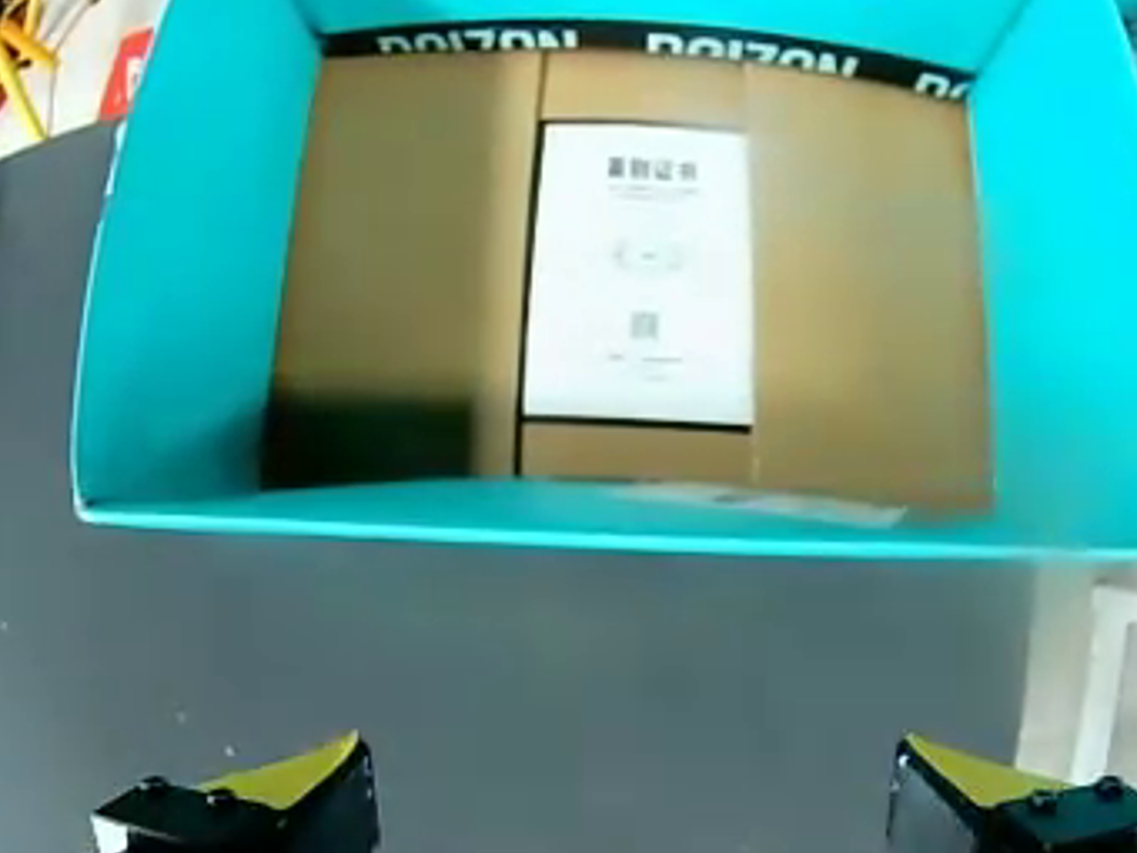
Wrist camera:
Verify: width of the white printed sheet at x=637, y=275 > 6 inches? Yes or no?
no

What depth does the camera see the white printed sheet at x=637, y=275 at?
~13.6 inches

